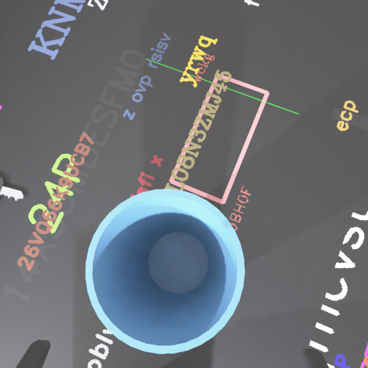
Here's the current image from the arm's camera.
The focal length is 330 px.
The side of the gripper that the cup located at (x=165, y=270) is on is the left.
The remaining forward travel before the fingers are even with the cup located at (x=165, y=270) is 4.3 in.
